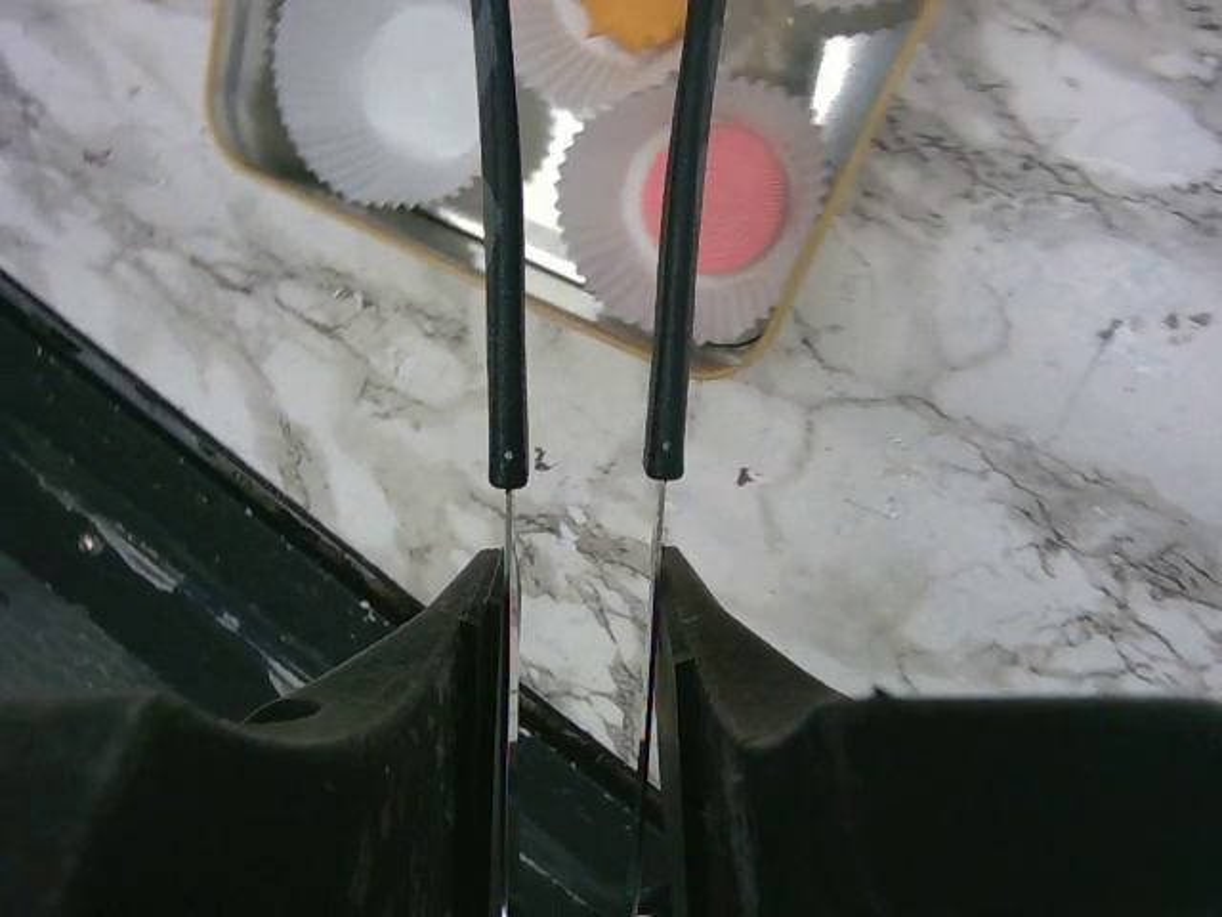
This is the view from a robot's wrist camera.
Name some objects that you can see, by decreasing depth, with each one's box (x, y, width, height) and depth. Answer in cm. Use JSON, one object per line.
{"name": "white paper cupcake liner", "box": [273, 0, 206, 206], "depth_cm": 25.5}
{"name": "white paper cupcake liner", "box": [558, 78, 269, 266], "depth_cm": 23.5}
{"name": "white paper cupcake liner", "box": [512, 0, 246, 113], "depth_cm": 22.8}
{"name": "pink round disc", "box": [642, 122, 147, 153], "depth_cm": 22.6}
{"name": "metal baking tray", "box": [206, 0, 732, 378], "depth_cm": 20.4}

